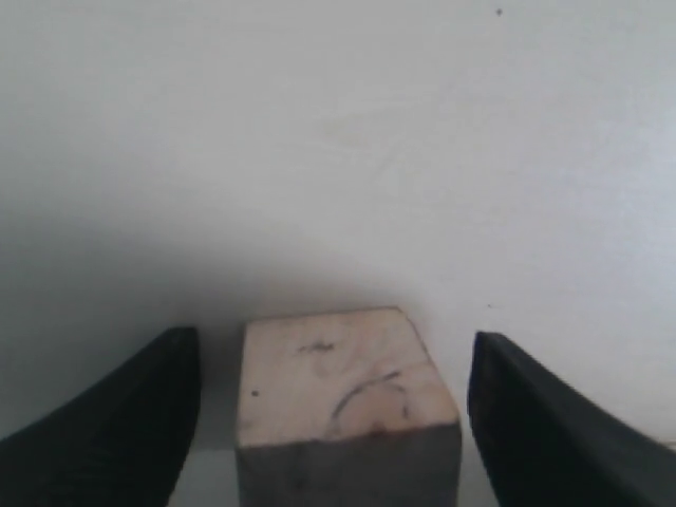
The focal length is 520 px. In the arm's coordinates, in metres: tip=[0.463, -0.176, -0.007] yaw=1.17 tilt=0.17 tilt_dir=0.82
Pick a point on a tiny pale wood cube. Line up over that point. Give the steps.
Tiny pale wood cube: at (349, 421)
Spot straight below the gripper: (342, 368)
Error right in the image ≈ -0.004 m
Error up in the image ≈ 0.011 m (measured in the arm's xy plane; from this camera angle, the point appears below the landing spot)
Image right, in the arm's axes = (cos(yaw), sin(yaw)) = (cos(1.17), sin(1.17)) = (0.390, 0.921)
Image up, in the arm's axes = (-sin(yaw), cos(yaw)) = (-0.921, 0.390)
Move = error right · image right + error up · image up = -0.004 · (0.390, 0.921) + 0.011 · (-0.921, 0.390) = (-0.012, 0.001) m
Goal = tip + move = (0.463, -0.176) + (-0.012, 0.001) = (0.451, -0.175) m
Length of the move = √((-0.012)² + 0.001²) = 0.012 m
Lined up already (within 0.02 m)? 0.012 < 0.02, so yes
